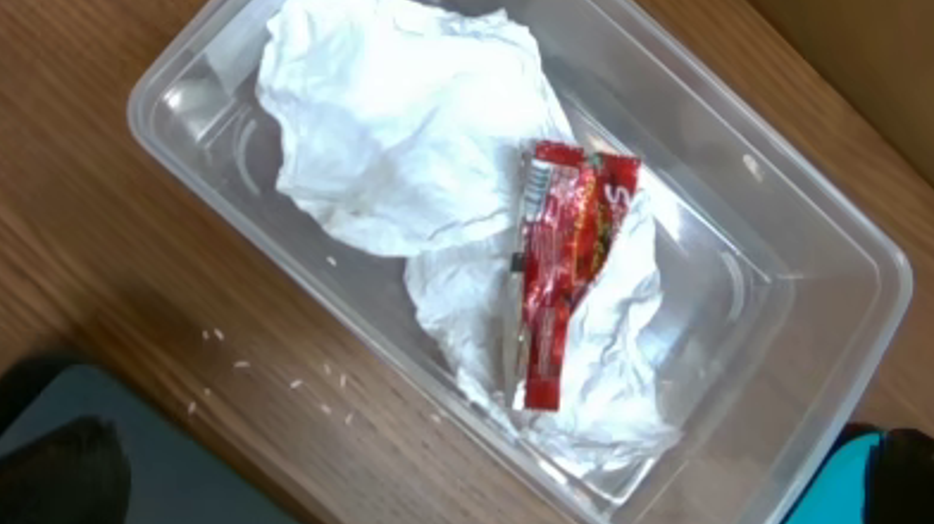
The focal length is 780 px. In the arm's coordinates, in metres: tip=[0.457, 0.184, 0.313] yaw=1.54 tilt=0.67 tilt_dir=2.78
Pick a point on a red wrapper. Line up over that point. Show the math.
Red wrapper: pixel (580, 184)
Going straight down, the gripper lands at: (344, 351)
Offset right in the image ~ 0.112 m
Offset up in the image ~ 0.086 m
Image right, in the arm's axes = (cos(yaw), sin(yaw)) = (cos(1.54), sin(1.54)) = (0.031, 1.000)
Image up, in the arm's axes = (-sin(yaw), cos(yaw)) = (-1.000, 0.031)
Move = offset right * image right + offset up * image up = 0.112 * (0.031, 1.000) + 0.086 * (-1.000, 0.031) = (-0.083, 0.115) m
Goal = tip + move = (0.457, 0.184) + (-0.083, 0.115) = (0.374, 0.299) m
Length of the move = sqrt((-0.083)**2 + 0.115**2) = 0.142 m
Lined up to begin with (within 0.02 m)? 0.142 >= 0.02, so no
